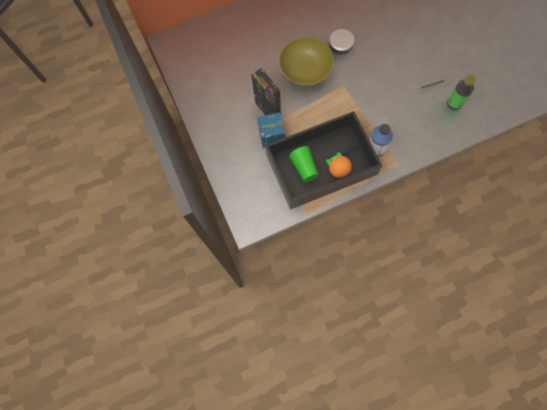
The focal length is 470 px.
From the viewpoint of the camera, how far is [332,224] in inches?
81.05

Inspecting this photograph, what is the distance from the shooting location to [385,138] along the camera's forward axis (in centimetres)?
139.5

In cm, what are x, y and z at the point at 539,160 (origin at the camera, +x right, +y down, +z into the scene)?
(119.9, -20.2, 211.4)

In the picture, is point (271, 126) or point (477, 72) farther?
point (477, 72)

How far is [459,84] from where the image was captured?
1439 mm

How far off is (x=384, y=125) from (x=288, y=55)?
0.444 m

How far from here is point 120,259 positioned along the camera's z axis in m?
2.045

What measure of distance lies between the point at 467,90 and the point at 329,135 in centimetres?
43.8

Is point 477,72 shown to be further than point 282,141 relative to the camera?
Yes

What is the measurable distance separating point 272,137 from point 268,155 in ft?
0.197

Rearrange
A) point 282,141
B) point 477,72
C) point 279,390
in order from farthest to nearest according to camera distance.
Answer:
point 279,390 > point 477,72 > point 282,141

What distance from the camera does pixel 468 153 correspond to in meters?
2.136

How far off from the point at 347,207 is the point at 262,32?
834 millimetres

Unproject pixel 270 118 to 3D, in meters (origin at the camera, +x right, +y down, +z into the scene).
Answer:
(-0.009, -0.270, 1.462)

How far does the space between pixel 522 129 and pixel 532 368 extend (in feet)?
3.441

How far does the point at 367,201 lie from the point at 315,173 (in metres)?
0.721

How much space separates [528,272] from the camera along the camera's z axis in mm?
1967

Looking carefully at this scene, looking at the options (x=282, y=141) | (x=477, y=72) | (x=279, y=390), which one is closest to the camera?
(x=282, y=141)

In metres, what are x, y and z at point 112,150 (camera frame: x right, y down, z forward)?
(-0.756, -0.255, 2.203)

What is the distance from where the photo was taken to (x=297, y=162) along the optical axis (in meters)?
1.438

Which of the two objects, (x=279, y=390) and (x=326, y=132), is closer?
(x=326, y=132)

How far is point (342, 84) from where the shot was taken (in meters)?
1.579

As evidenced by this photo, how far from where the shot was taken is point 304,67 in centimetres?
159.9
